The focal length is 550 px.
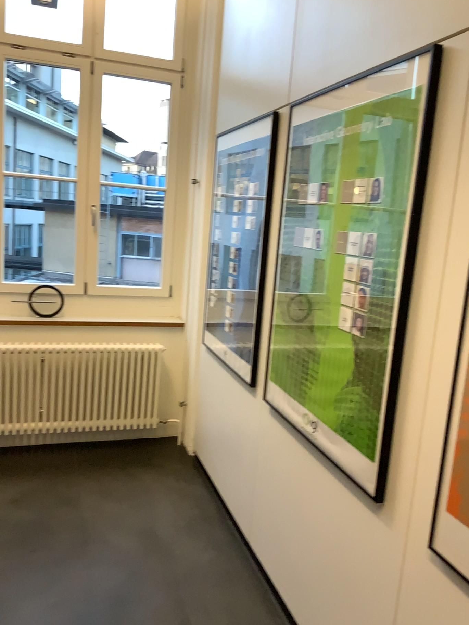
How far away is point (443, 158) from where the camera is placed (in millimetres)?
1431

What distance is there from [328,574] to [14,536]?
5.20ft

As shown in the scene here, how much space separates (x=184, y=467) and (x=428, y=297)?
2511 millimetres

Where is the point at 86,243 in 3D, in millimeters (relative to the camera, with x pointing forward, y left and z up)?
(3811, 1034, 482)

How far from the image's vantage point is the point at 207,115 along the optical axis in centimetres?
342

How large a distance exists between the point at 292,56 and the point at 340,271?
42.6 inches

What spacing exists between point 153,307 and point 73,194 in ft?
3.16

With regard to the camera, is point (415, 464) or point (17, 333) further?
point (17, 333)

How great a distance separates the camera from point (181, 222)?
3871mm

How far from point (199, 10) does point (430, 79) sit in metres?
2.77

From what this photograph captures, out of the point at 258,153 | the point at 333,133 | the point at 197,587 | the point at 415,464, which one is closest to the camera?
the point at 415,464

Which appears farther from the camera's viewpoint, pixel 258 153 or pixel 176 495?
pixel 176 495

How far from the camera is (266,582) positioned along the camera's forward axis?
8.29 feet

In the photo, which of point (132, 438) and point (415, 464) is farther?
point (132, 438)

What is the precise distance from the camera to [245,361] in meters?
2.82

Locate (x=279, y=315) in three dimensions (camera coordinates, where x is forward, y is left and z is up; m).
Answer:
(2.43, -0.20, -0.01)

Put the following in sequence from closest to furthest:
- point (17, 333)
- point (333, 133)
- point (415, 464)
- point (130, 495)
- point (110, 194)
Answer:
1. point (415, 464)
2. point (333, 133)
3. point (130, 495)
4. point (17, 333)
5. point (110, 194)

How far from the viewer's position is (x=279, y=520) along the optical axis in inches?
95.0

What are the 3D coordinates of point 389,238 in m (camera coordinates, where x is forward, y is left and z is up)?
(1.61, -0.46, 0.22)

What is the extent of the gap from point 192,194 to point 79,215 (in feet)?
2.61

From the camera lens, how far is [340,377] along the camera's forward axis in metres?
1.87

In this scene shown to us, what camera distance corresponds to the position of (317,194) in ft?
6.80

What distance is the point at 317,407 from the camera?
2.02 meters
